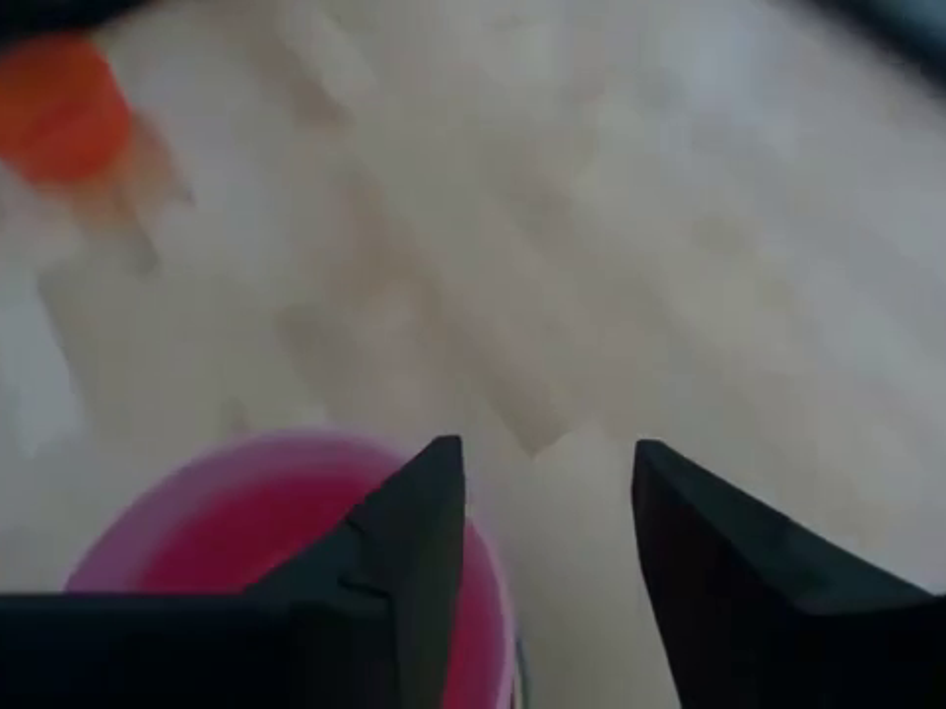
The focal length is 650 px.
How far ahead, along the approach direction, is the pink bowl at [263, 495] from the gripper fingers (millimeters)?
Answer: about 118 mm
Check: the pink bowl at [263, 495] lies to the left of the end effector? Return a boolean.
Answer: true
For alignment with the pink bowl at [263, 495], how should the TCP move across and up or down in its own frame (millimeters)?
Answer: 96 mm to the left, 80 mm down
